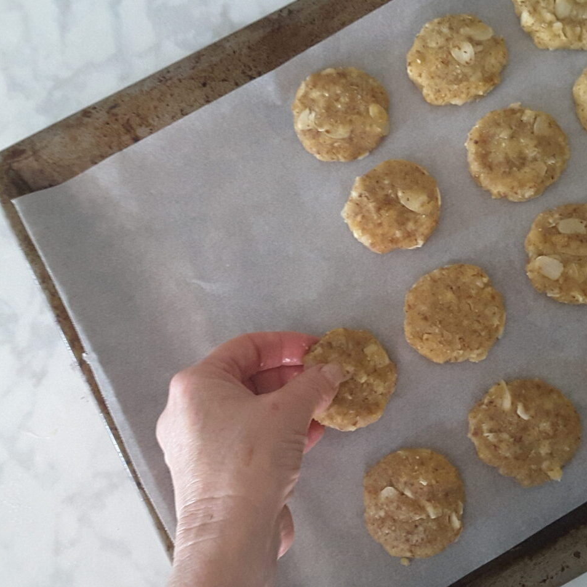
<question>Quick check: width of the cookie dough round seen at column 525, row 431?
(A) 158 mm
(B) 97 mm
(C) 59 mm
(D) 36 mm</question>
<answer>(C) 59 mm</answer>
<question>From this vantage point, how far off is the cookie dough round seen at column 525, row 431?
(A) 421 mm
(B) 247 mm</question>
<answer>(A) 421 mm</answer>
